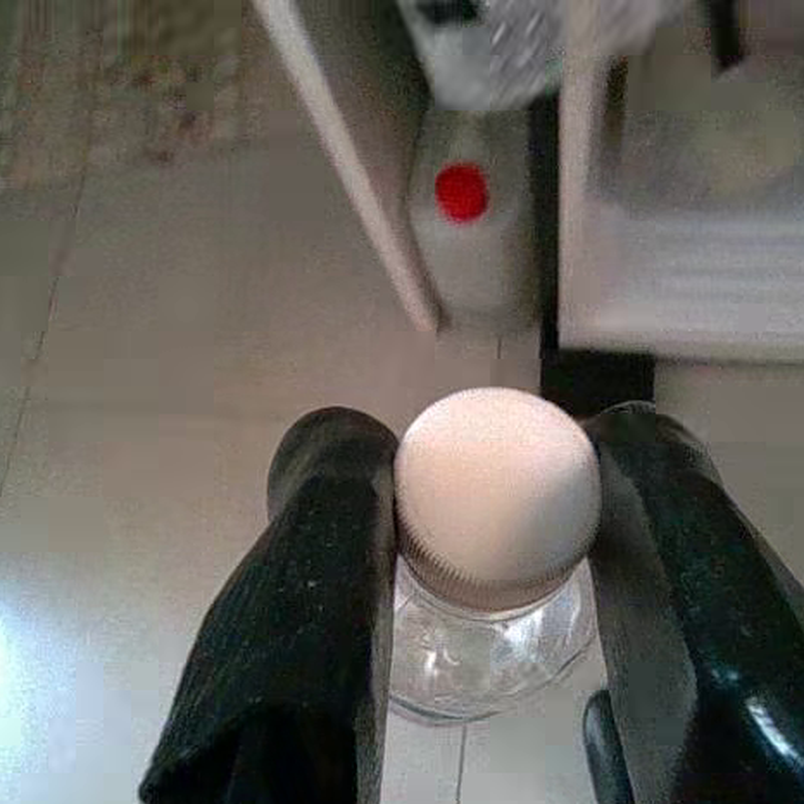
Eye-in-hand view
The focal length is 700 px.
I'm curious how wide the red cap located at x=459, y=185 is. Report lengths in inches. Use a full sentence.
=> The real-world width of the red cap located at x=459, y=185 is close to 1.5 in.
Which is the closer of the two, the red cap located at x=459, y=185 or the white cap located at x=497, y=470? Use a full sentence.
=> Of the red cap located at x=459, y=185 and the white cap located at x=497, y=470, the shallower in depth is the white cap.
